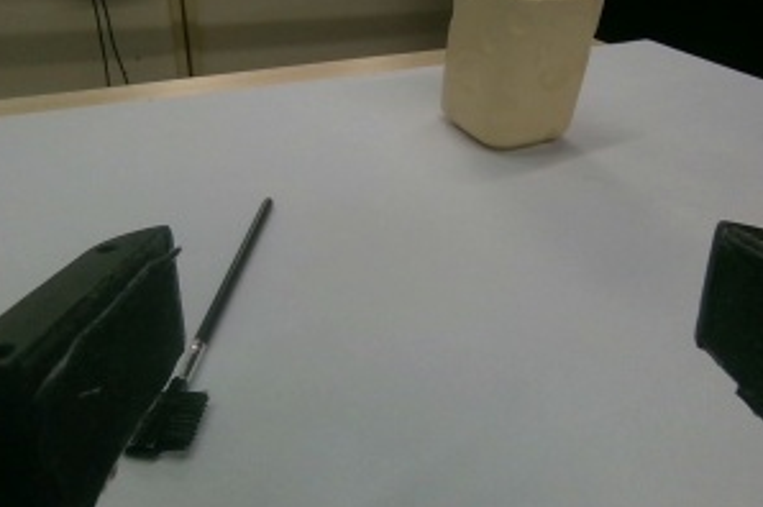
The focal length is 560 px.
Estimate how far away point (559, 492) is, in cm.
18.7
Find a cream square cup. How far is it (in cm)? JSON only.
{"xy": [526, 11], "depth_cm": 34.2}
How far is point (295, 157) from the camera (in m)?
0.37
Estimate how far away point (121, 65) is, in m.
1.41
